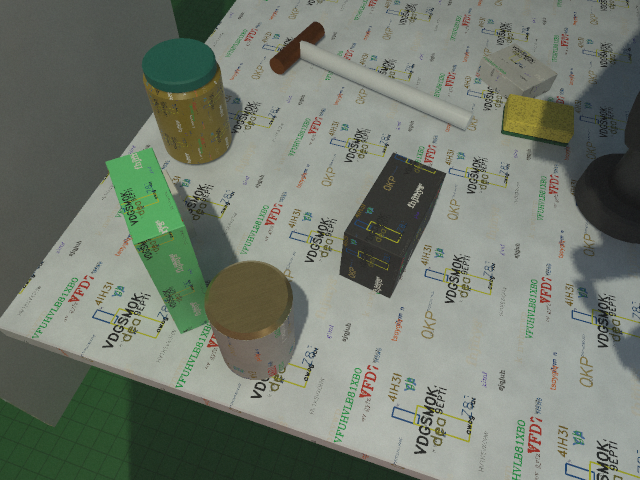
(1) What's the spatial distance between the sponge at [538, 120] and the can at [252, 318]?
Solution: 19.2 in
(2) the depth at the box at [160, 236]?
Solution: The camera is 14.7 in from the box at [160, 236].
(3) I want to know how far the can at [252, 318] is from the camera.
Solution: 15.8 in, roughly.
